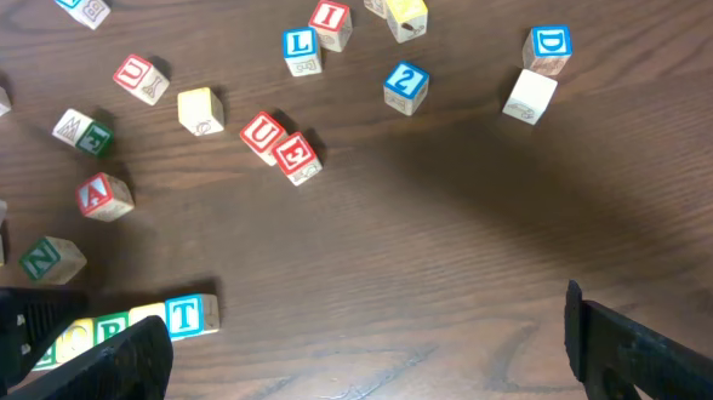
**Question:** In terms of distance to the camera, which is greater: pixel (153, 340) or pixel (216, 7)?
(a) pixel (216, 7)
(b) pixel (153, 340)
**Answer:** a

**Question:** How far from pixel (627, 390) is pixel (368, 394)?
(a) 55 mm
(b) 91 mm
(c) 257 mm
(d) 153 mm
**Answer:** c

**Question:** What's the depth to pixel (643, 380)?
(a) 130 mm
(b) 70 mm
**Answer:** b

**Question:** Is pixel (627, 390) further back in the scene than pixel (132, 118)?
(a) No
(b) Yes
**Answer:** a

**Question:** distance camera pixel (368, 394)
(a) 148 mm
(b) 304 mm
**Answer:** b

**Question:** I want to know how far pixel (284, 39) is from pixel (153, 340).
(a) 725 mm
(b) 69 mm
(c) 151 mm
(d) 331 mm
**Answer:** d

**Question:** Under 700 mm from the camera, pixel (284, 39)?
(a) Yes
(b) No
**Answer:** a

